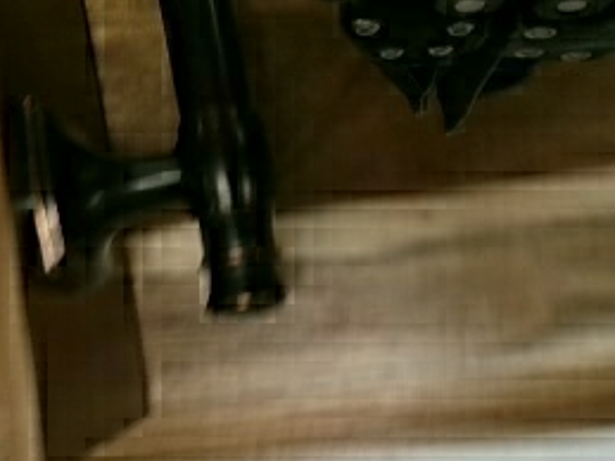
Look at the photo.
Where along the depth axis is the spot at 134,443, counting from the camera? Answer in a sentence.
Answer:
The camera is separated from the spot at 134,443 by 27.4 cm.
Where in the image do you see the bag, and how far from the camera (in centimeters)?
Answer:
I can't tell, because I don't see any bag.
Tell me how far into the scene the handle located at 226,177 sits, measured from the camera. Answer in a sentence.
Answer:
Seen from the camera, the handle located at 226,177 lies at a depth of 21.0 cm.
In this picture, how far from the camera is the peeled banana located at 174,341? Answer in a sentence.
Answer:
No peeled banana in view, so I can't say.
